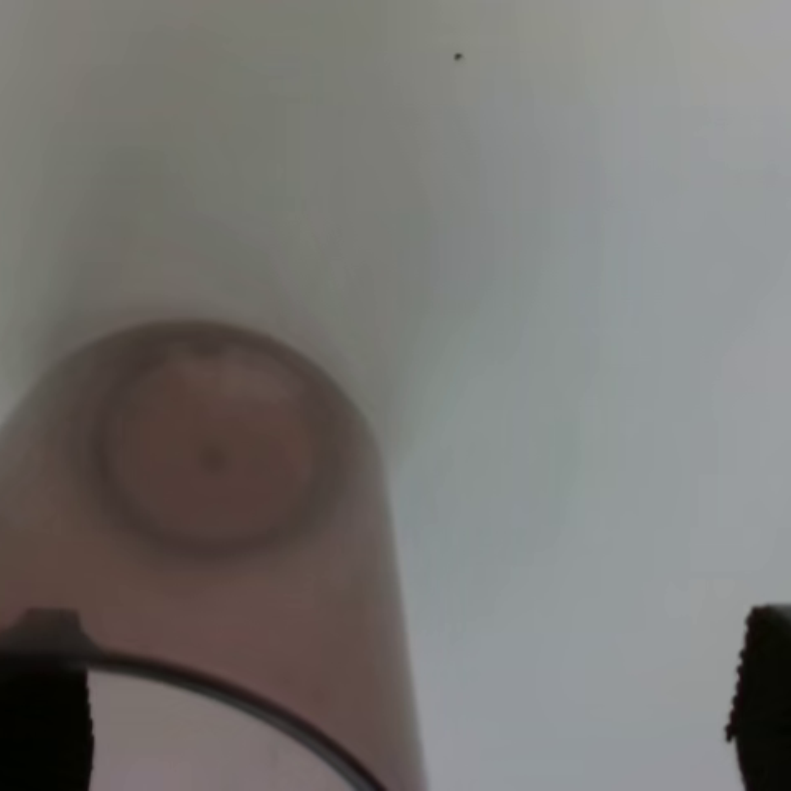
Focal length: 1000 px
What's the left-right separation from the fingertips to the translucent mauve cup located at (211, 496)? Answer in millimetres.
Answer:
left: 35
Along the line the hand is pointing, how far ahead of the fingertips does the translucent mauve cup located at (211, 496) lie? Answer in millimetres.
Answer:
64
